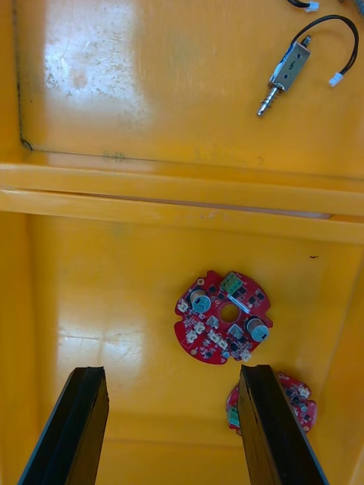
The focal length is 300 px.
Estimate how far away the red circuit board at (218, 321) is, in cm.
28.1
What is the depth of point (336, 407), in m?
0.296
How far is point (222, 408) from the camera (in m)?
0.319
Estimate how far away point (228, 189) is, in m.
0.186
